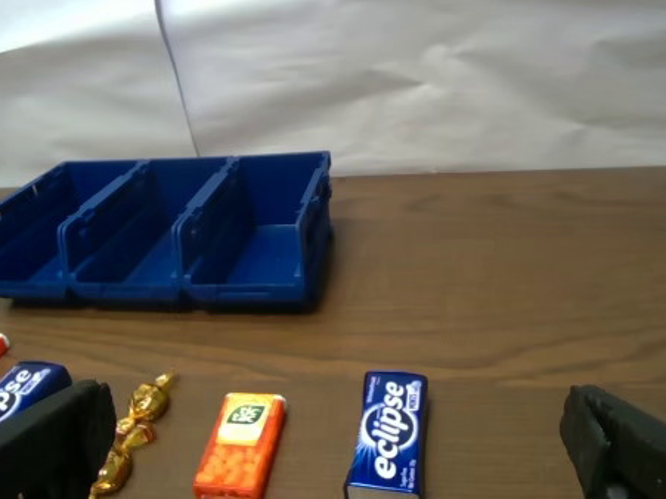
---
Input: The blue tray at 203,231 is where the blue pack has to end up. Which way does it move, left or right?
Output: Left.
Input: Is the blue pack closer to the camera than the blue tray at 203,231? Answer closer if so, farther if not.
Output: Closer.
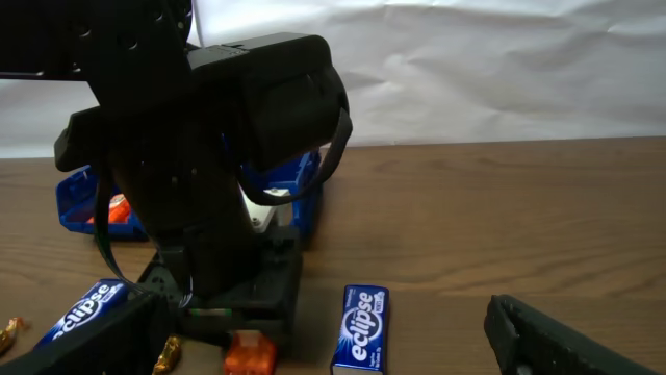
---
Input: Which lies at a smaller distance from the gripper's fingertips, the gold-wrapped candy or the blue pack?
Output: The blue pack.
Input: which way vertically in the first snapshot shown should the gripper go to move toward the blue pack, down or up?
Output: Down.
